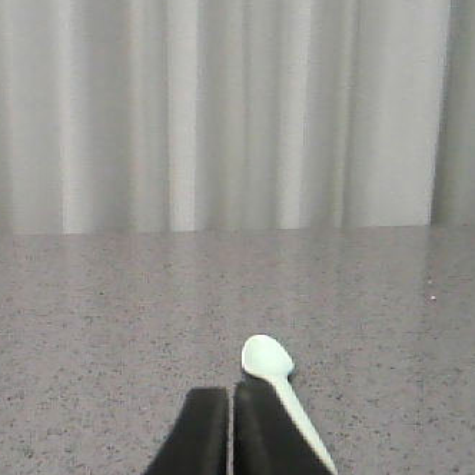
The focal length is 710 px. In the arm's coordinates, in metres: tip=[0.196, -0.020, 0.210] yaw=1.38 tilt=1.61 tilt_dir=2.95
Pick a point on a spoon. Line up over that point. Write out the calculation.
Spoon: pixel (265, 358)
Going straight down, the gripper lands: below the picture
Gap right in the picture ≈ 0.034 m
Gap up in the picture ≈ 0.294 m
Picture right, in the arm's axes = (cos(yaw), sin(yaw)) = (cos(1.38), sin(1.38)) = (0.190, 0.982)
Picture up, in the arm's axes = (-sin(yaw), cos(yaw)) = (-0.982, 0.190)
Move = gap right × picture right + gap up × picture up = 0.034 × (0.190, 0.982) + 0.294 × (-0.982, 0.190) = (-0.282, 0.089) m
Target = tip + move = (0.196, -0.020) + (-0.282, 0.089) = (-0.086, 0.069) m
Length of the move = √((-0.282)² + 0.089²) = 0.296 m
Lined up to begin with (within 0.02 m)? 0.296 ≥ 0.02, so no
